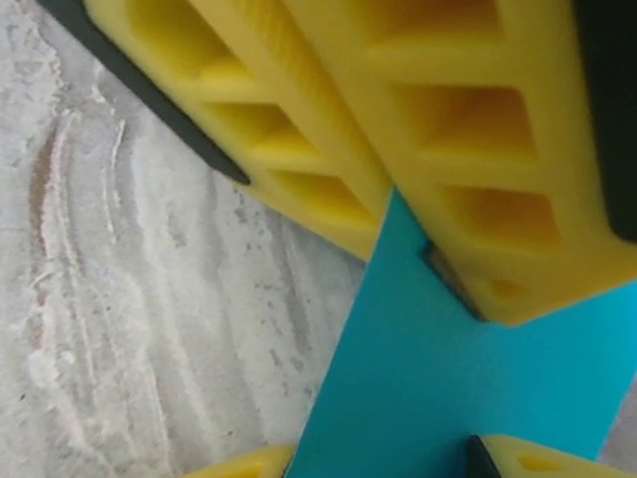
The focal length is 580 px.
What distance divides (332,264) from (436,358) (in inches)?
1.64

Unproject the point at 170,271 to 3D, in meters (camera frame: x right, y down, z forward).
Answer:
(-0.026, 0.006, 0.107)

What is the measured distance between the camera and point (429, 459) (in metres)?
0.083

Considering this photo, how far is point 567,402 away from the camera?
9.8 cm

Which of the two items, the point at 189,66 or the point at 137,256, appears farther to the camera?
the point at 137,256

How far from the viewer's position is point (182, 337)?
0.103 meters

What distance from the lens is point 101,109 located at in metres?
0.114

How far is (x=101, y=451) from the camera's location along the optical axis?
0.307 feet

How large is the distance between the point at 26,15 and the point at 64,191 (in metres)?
0.037

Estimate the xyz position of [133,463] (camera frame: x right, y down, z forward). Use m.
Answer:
(-0.029, 0.035, 0.094)

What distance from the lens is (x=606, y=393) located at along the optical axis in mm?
104

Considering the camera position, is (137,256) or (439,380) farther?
(137,256)

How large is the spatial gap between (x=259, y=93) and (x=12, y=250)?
0.224ft

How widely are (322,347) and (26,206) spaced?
5.7 cm

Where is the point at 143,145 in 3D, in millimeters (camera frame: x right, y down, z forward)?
(-33, -18, 114)

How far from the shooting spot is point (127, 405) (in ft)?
0.318

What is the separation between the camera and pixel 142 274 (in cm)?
10.5

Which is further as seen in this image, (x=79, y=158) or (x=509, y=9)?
(x=79, y=158)

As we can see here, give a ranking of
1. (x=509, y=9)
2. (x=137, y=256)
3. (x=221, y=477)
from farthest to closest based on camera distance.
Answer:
(x=137, y=256) > (x=221, y=477) > (x=509, y=9)

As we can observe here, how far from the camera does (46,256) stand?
0.335 ft

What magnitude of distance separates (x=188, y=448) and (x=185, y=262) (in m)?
0.032

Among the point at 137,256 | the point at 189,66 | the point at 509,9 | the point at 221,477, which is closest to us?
the point at 509,9

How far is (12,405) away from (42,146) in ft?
0.146
